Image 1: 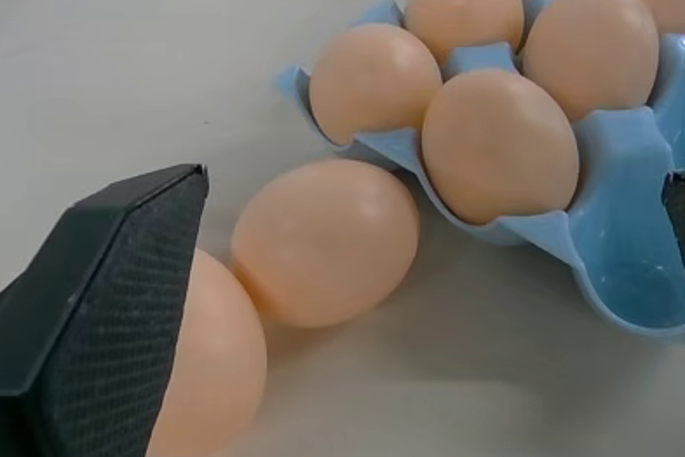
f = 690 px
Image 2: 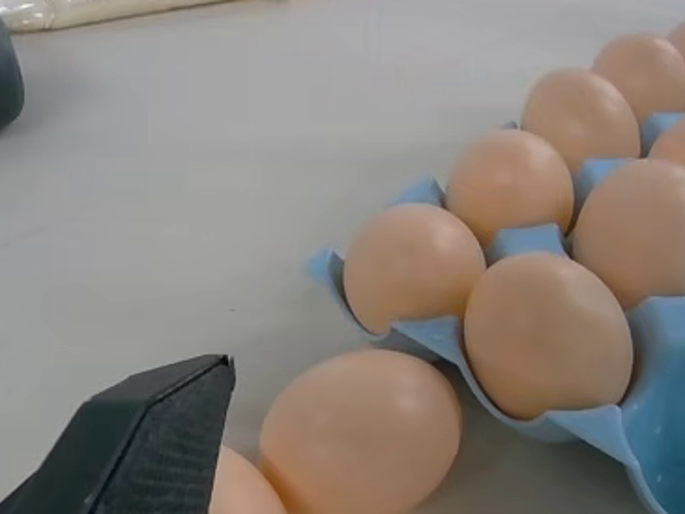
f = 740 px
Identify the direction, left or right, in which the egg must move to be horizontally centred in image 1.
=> left
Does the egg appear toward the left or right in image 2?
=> right
